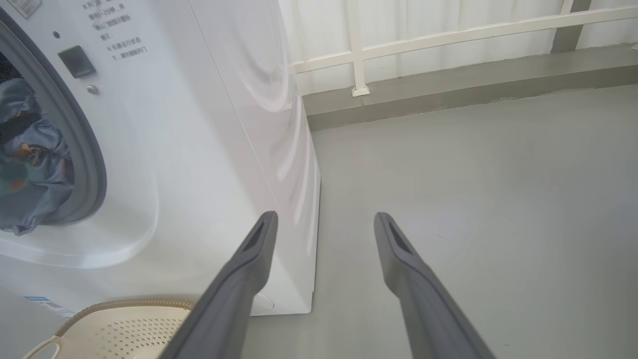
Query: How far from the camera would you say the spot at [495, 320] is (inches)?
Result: 15.8
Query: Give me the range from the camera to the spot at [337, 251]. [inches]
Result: 22.8
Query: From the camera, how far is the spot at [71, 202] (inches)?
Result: 12.1
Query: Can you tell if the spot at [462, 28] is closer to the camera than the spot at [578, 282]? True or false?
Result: False
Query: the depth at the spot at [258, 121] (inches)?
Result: 12.4
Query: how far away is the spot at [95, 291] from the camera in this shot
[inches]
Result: 17.0
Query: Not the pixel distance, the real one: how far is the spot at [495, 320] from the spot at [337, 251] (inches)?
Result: 12.6
